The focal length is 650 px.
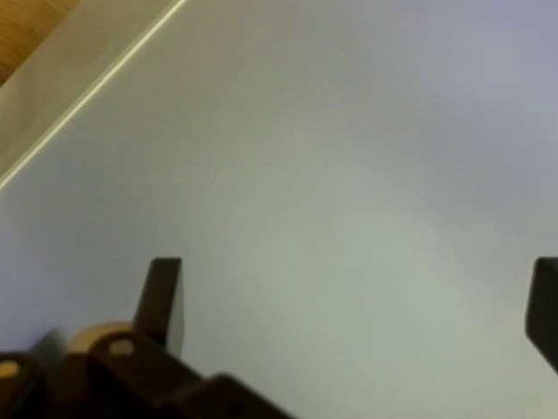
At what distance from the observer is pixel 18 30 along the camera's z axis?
2139 mm

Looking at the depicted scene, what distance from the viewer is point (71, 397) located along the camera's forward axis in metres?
0.109

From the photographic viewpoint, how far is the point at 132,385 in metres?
0.103

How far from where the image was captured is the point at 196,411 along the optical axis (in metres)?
0.090

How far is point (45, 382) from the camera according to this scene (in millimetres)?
108

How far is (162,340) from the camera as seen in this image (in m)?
0.124

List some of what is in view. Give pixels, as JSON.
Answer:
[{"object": "smooth pale grey-green panel", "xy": [355, 151]}]
